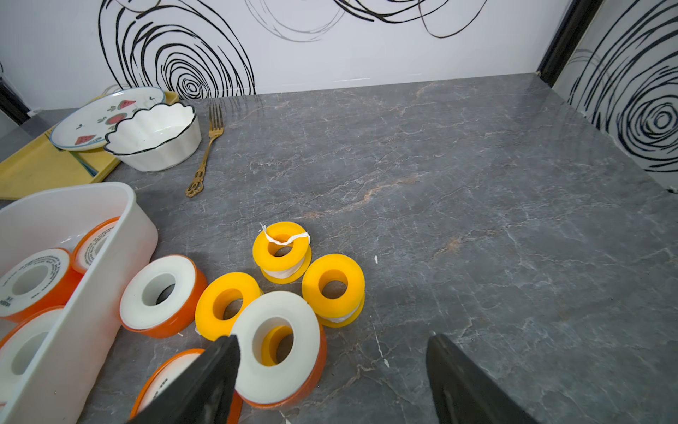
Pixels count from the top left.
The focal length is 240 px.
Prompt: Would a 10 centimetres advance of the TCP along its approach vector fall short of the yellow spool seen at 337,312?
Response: No.

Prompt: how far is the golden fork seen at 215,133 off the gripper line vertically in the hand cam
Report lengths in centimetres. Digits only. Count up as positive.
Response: 1.3

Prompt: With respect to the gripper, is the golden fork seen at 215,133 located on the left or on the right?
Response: left

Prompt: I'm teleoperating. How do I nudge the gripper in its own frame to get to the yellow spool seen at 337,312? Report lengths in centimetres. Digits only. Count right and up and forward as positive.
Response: [0.4, -7.3, 8.0]

